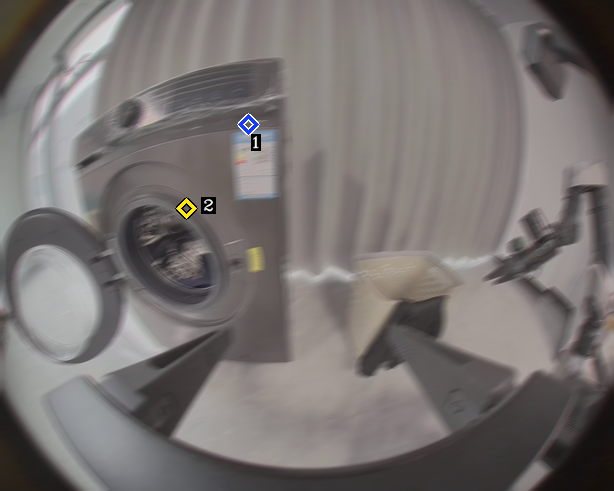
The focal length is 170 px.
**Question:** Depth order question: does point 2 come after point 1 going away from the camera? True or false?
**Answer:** true

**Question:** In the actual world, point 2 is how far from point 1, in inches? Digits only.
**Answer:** 7.7

